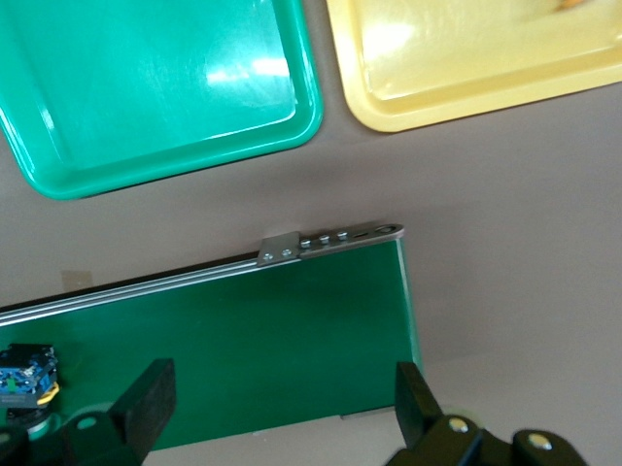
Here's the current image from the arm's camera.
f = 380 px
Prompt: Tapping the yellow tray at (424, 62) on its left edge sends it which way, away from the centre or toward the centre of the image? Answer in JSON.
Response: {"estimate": "away from the centre"}

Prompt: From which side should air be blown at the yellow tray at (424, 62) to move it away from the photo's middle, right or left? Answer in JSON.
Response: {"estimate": "left"}

